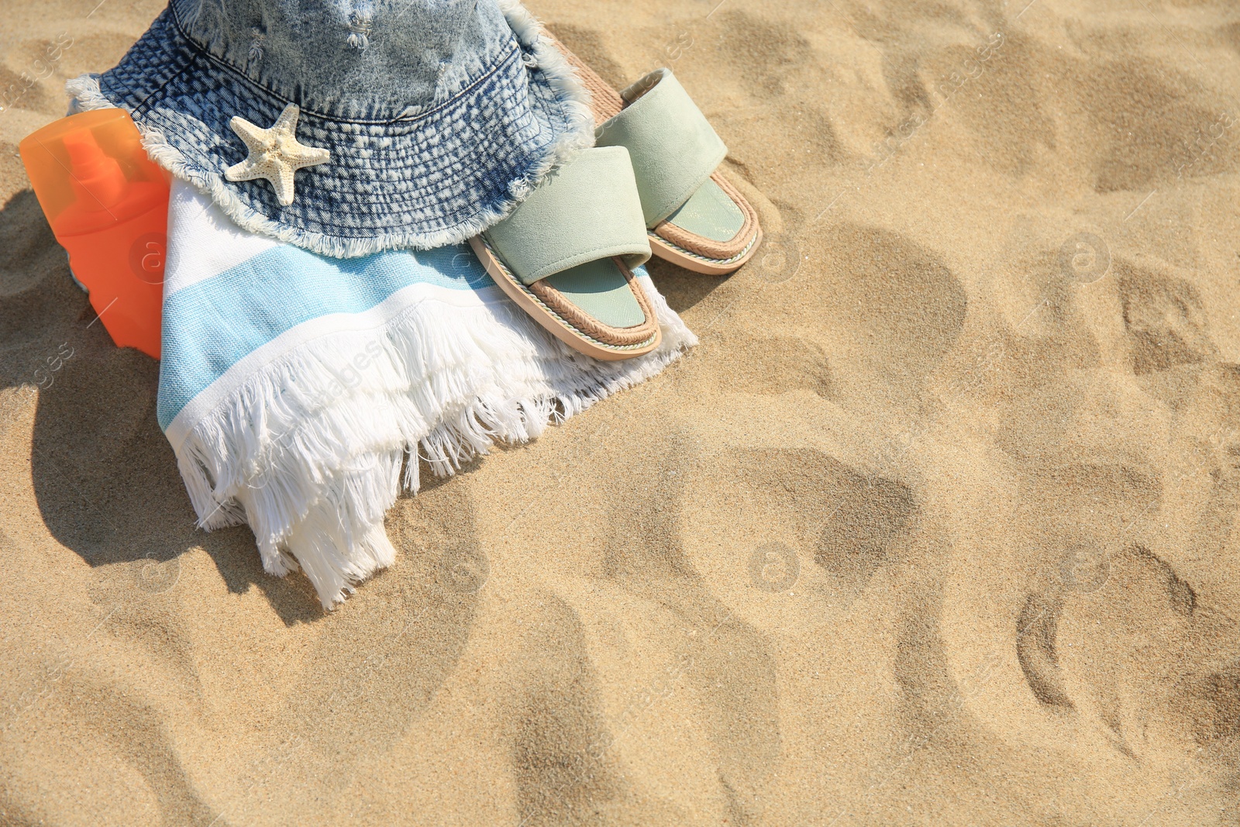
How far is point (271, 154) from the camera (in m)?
1.398
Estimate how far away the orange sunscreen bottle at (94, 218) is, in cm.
141.5
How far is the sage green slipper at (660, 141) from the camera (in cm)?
149.3
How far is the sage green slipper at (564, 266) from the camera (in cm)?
144.2
